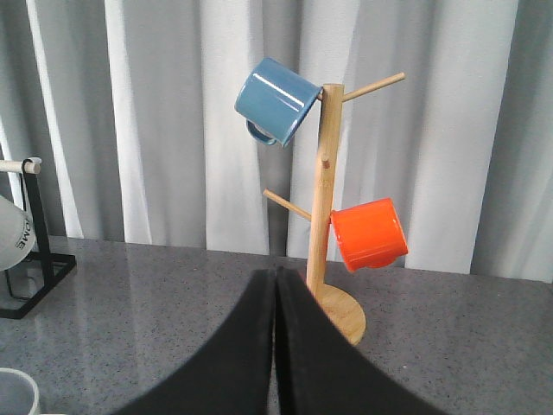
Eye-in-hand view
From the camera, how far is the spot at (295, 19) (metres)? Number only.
0.573

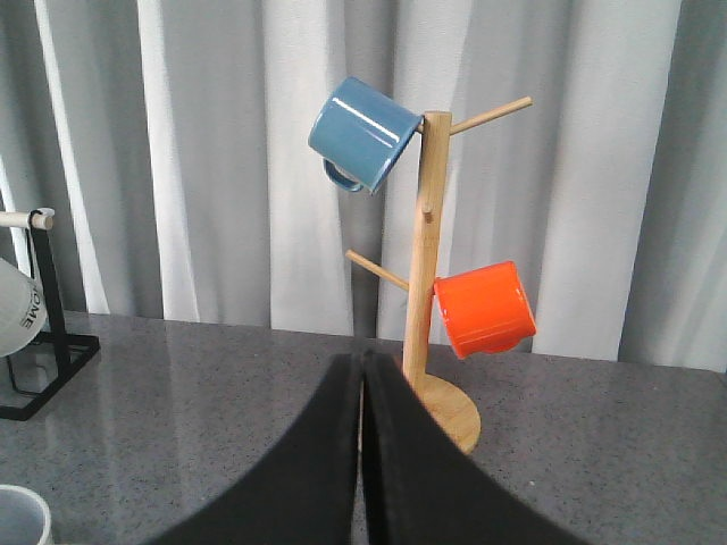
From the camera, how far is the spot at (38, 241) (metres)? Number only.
0.516

